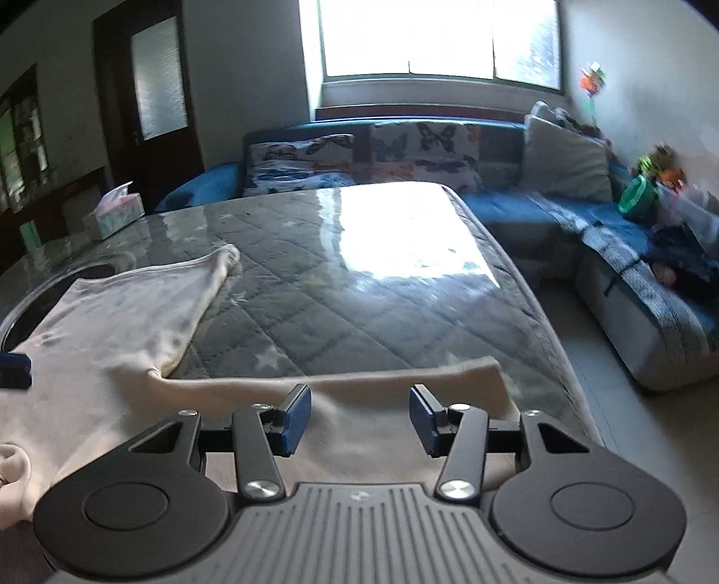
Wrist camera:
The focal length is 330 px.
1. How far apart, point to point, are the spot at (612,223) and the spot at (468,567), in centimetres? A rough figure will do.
174 cm
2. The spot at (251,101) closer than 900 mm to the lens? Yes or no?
no
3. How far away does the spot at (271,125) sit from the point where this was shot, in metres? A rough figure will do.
1.81 m
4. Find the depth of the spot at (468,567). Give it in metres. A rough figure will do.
0.04 m
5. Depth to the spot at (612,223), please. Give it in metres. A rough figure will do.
1.22 m
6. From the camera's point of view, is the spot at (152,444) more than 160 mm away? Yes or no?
no
